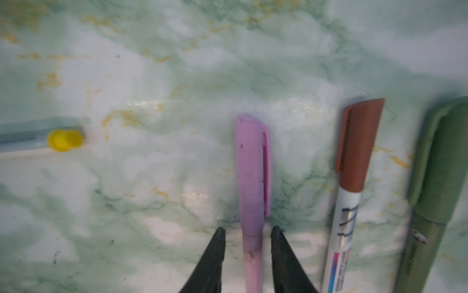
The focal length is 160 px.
How long is the brown cap near (361,115) physically (centimetres)? Return JSON.
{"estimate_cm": 4}

